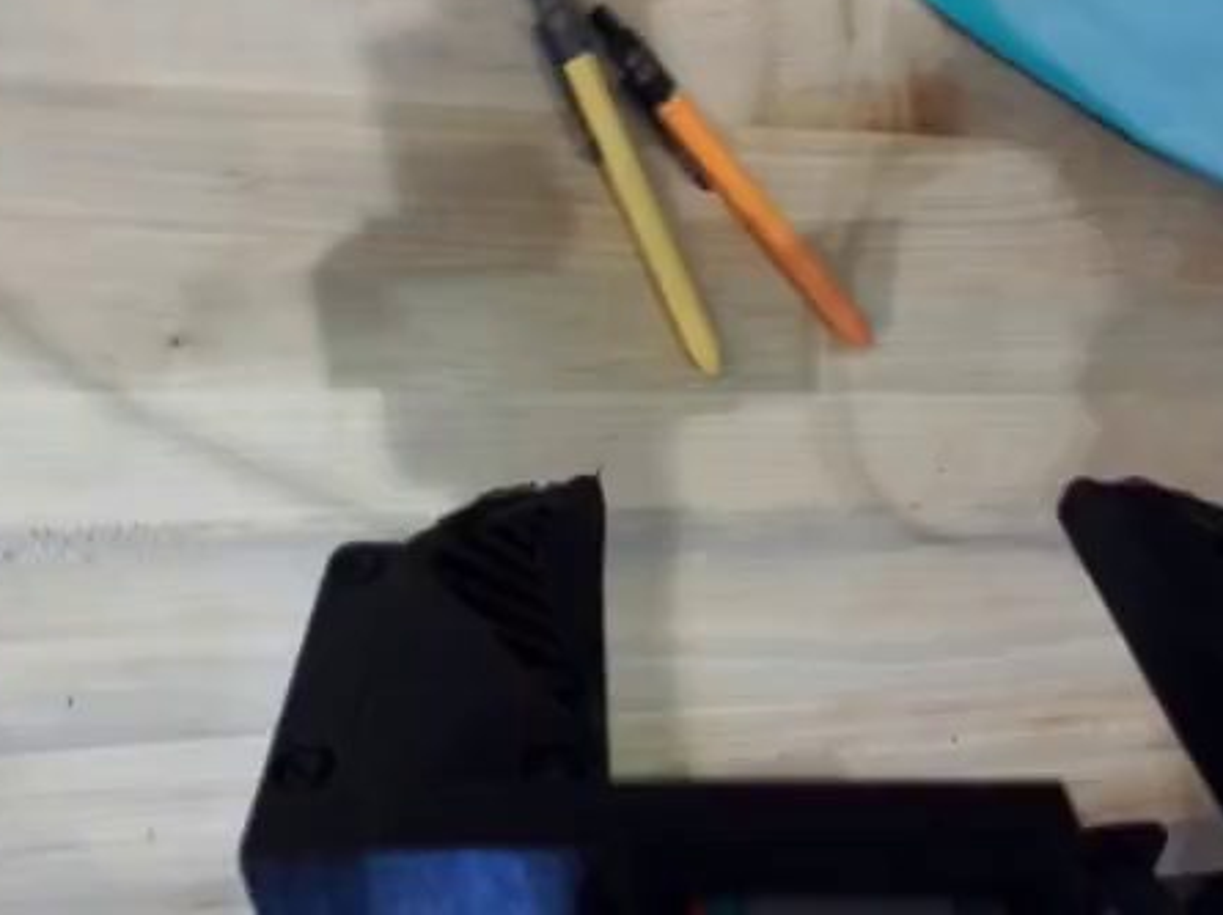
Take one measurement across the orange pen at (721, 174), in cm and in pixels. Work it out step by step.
Real size ≈ 14.2 cm
Edge pixels: (592, 14), (860, 345)
Size in the image = sqrt((860 - 592)^2 + (345 - 14)^2) = 426 px
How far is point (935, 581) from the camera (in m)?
0.407
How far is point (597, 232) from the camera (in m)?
0.322
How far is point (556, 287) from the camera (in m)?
0.326
